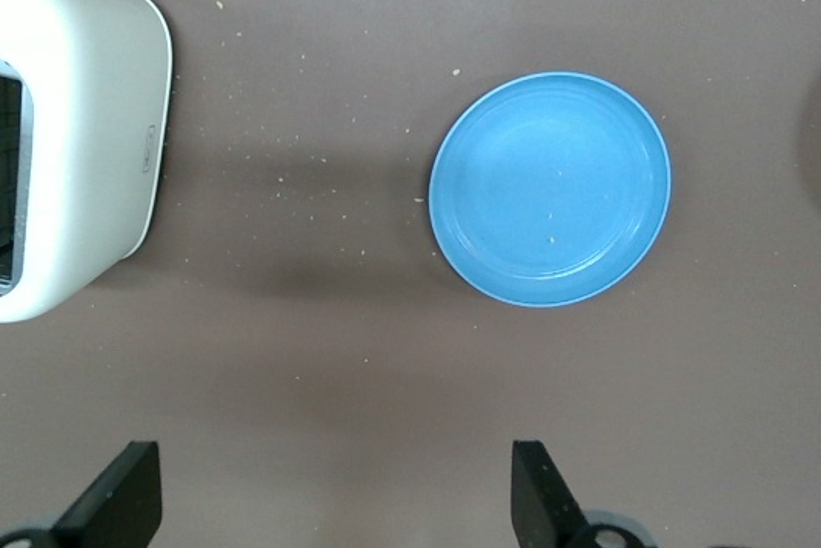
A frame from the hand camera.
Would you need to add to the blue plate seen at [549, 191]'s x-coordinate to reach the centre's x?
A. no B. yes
A
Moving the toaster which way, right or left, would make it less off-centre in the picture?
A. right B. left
A
